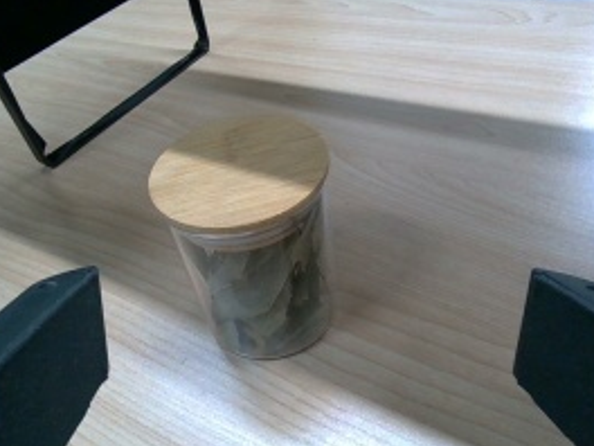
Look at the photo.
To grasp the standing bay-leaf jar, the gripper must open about 5.5 centimeters.
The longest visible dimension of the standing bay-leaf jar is 10.2 centimeters.
